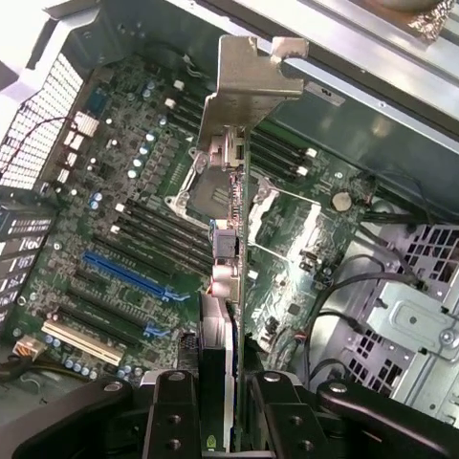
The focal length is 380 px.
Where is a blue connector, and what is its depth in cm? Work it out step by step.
Location: (97, 260)
Endpoints: (82, 256), (183, 300)
Apparent size = √((183 - 82)² + (300 - 256)²) = 110 px
True size ≈ 11.1 cm
Distance = focal length × true size / apparent size = 380 × 11.1 / 110 = 38.3 cm
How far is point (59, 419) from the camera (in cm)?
8.4
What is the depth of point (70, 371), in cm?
38.7
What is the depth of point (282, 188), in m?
0.385
